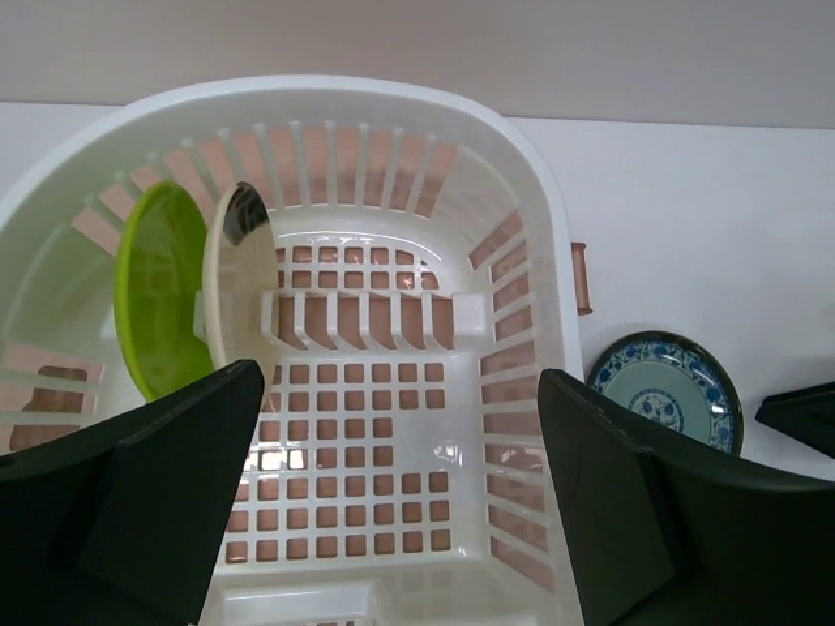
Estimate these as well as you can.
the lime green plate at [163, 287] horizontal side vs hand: left
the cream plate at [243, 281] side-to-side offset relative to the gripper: 11.3 centimeters to the left
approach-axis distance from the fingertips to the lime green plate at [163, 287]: 13.1 centimeters
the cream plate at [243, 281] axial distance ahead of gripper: 15.6 centimeters
